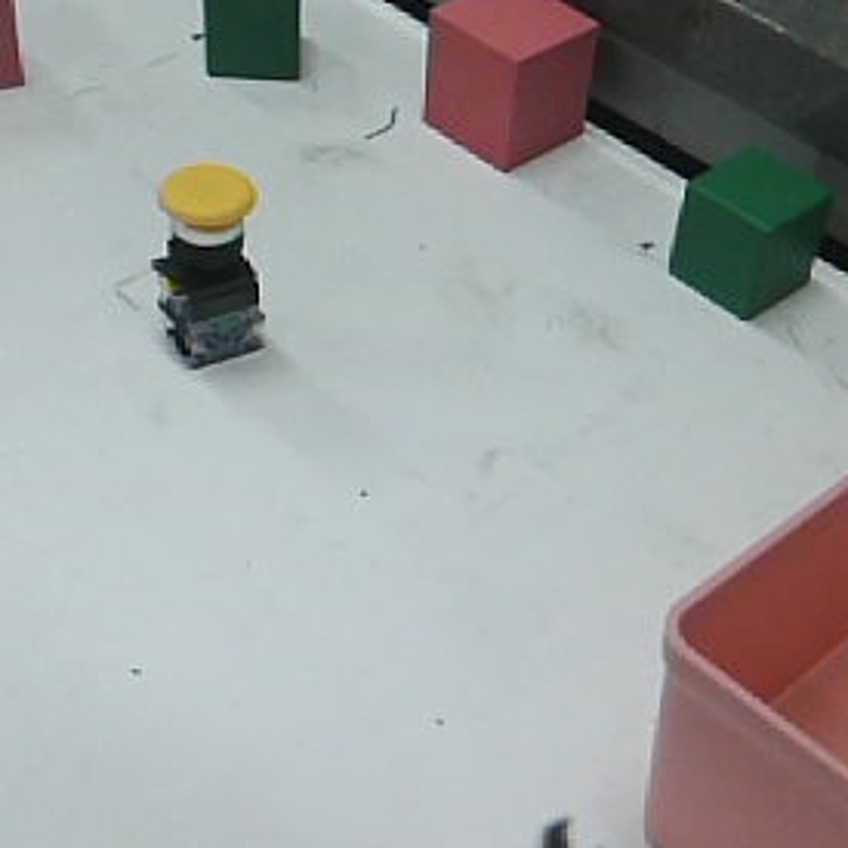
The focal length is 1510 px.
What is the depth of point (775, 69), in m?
0.69
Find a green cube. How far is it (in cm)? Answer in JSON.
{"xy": [757, 211], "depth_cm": 65.9}
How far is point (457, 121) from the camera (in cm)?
75.5
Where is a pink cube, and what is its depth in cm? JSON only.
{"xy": [510, 72], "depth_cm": 71.1}
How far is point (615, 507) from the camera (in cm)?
60.3
